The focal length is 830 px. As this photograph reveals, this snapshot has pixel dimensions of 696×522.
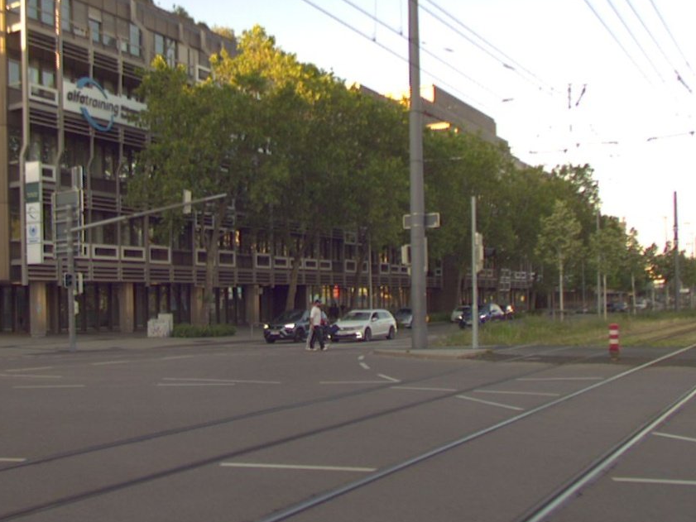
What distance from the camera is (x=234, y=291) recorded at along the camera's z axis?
6617 cm

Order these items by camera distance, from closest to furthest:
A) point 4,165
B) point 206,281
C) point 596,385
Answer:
1. point 596,385
2. point 4,165
3. point 206,281

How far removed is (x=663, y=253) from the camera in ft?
250

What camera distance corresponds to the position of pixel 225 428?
33.4 ft

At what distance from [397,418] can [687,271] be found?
8132cm

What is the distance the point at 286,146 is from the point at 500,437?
38876mm

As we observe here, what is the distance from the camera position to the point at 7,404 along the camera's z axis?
12.8 metres

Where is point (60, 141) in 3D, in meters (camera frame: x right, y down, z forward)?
(-15.46, -6.41, 43.03)

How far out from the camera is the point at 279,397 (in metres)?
13.8

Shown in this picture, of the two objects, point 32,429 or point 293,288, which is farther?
point 293,288

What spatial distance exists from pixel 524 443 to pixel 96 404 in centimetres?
677

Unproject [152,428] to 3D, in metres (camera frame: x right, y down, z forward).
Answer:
(-2.41, 2.03, 9.94)

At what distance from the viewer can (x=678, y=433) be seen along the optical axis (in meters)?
10.2

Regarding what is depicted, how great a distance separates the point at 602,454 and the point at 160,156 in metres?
35.7

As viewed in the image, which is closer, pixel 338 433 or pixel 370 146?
pixel 338 433

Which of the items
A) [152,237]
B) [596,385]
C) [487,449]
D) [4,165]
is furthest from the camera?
[152,237]

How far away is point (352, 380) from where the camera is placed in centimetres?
1732

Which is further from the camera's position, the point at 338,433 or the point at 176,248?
the point at 176,248

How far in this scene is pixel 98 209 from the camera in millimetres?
47779

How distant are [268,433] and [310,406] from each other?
9.22ft

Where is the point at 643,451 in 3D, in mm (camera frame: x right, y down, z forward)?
(2933, 1891, 9000)

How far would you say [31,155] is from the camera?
43.7m

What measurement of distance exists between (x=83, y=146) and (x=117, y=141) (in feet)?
6.74
